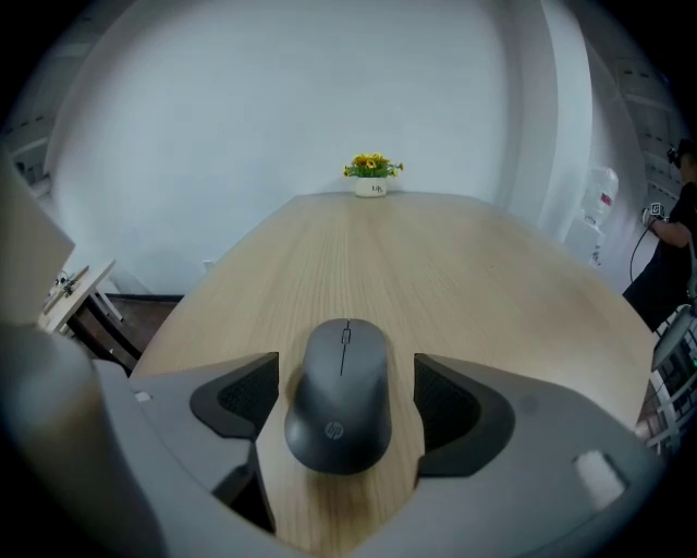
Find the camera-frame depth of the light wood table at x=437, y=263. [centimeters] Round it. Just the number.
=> 23
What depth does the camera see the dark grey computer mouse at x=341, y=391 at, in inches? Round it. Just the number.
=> 3
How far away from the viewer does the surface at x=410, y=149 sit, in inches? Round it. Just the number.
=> 25
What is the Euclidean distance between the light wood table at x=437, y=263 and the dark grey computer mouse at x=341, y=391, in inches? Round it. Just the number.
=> 9
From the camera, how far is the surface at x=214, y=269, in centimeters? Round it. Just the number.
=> 24
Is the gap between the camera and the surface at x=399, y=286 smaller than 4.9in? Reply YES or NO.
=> NO
